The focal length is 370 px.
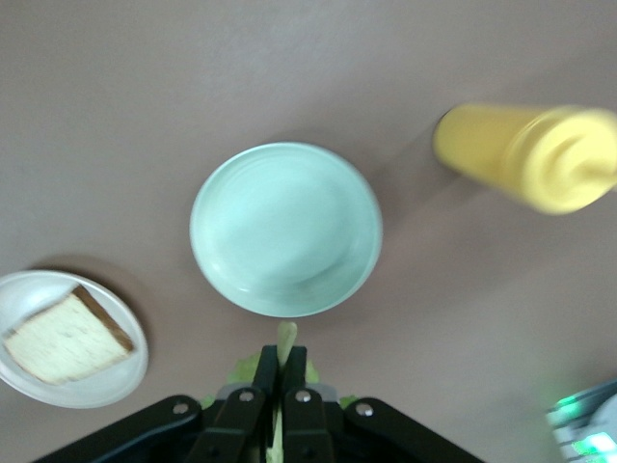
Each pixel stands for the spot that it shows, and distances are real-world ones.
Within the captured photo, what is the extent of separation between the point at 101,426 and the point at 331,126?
0.520m

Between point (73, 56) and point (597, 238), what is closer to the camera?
point (73, 56)

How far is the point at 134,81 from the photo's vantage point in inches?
14.12

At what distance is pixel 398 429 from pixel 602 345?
21.33 inches

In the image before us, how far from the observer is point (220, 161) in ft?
1.279

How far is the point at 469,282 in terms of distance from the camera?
0.449 metres

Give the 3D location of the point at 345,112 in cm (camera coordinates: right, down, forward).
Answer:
(3.5, -12.1, 37.3)

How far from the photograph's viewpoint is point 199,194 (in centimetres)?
37.6

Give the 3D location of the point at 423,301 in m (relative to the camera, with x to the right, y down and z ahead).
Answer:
(0.139, 0.084, 0.459)

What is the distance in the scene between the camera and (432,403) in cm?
52.4

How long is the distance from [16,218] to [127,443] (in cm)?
42.5

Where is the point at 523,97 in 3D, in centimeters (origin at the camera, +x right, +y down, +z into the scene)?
(21.2, -13.6, 37.0)

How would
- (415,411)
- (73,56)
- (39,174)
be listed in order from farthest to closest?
(415,411), (39,174), (73,56)

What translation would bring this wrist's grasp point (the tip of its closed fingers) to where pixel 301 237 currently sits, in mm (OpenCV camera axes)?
(0, -55, 255)

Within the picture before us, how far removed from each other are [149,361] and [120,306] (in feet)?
0.318

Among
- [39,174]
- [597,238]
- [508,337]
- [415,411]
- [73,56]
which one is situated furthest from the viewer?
[415,411]

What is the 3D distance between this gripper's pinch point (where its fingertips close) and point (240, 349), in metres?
0.339

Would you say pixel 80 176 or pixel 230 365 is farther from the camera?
pixel 230 365

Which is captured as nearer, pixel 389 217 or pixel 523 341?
pixel 389 217

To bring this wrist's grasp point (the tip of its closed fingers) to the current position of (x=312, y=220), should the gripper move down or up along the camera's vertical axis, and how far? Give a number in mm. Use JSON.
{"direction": "up", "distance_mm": 74}

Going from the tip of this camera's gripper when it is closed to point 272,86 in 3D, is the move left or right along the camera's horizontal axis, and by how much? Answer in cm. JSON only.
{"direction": "left", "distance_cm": 2.7}

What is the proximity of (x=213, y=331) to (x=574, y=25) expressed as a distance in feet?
1.648

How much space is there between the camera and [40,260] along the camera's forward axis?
42.9 cm

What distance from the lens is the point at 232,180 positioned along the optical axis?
15.20 inches

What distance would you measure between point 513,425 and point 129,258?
0.579m

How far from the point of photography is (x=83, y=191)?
1.308ft

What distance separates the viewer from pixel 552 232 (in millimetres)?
427
